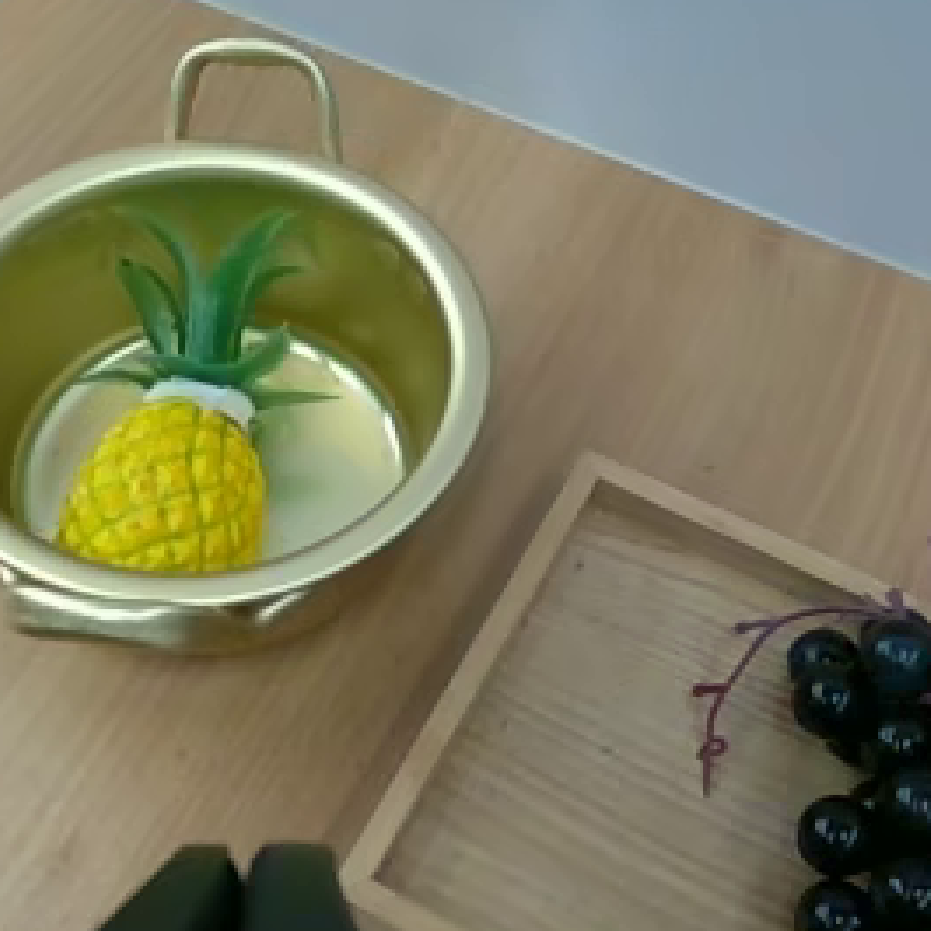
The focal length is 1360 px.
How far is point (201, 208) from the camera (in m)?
0.429
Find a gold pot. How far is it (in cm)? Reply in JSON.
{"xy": [19, 309], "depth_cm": 42.2}
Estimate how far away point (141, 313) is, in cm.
44.2
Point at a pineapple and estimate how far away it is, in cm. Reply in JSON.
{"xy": [166, 502], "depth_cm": 36.9}
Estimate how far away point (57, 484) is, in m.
0.430
